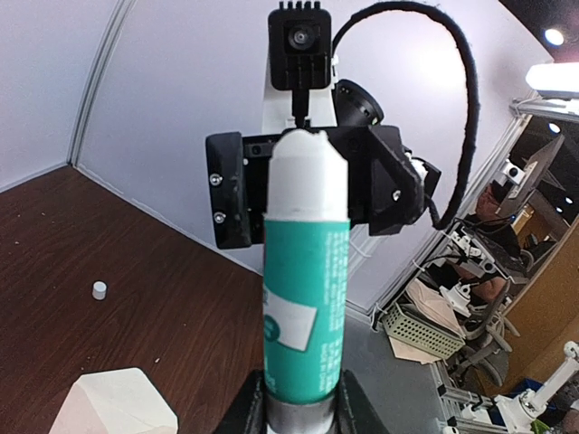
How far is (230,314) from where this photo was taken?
0.60 metres

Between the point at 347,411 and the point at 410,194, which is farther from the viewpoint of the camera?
the point at 410,194

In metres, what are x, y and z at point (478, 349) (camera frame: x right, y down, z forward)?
(1.198, 0.819, 1.671)

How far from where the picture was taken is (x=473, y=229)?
67.0 centimetres

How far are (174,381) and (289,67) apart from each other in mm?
455

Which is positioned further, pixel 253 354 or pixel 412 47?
pixel 412 47

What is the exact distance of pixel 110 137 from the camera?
70.8 centimetres

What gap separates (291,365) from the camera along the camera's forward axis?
0.249 ft

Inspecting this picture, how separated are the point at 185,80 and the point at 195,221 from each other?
0.36 meters

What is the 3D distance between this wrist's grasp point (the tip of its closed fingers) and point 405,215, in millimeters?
80

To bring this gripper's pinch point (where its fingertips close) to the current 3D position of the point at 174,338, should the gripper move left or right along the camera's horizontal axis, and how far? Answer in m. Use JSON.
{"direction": "left", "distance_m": 0.216}

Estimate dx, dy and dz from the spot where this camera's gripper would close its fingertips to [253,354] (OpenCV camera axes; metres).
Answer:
(-0.084, 0.191, 0.446)

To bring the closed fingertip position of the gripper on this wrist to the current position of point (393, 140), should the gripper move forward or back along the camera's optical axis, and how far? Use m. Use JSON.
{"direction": "forward", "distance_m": 0.055}

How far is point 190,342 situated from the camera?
48.9 centimetres

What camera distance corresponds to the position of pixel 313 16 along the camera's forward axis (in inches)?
5.77

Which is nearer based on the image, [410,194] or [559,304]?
[410,194]

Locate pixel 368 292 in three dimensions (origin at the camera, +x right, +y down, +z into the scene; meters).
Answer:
(0.203, 0.190, 0.842)

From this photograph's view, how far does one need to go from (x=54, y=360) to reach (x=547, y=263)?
10.360 ft

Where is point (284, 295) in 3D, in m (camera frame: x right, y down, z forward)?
(-0.003, 0.017, 0.076)

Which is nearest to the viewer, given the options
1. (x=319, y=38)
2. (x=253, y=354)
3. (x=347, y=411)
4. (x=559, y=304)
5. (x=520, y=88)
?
(x=347, y=411)

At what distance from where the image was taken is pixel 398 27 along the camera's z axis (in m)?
0.56

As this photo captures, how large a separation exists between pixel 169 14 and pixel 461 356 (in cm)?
231.0

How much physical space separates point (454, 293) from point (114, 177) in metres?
1.40

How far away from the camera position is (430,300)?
2.815ft

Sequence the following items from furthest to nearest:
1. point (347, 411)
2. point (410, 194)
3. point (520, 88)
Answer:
point (520, 88) → point (410, 194) → point (347, 411)

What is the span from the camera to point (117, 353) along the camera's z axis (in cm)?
38.8

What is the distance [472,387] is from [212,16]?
2.77 meters
